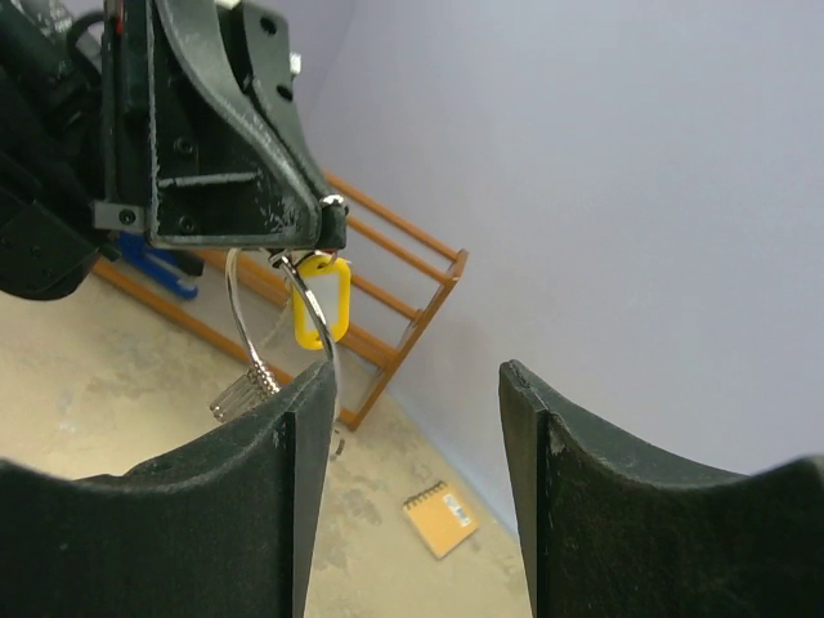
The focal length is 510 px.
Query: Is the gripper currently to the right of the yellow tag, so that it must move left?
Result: Yes.
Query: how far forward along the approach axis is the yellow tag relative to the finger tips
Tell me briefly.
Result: The yellow tag: 1.5 inches.
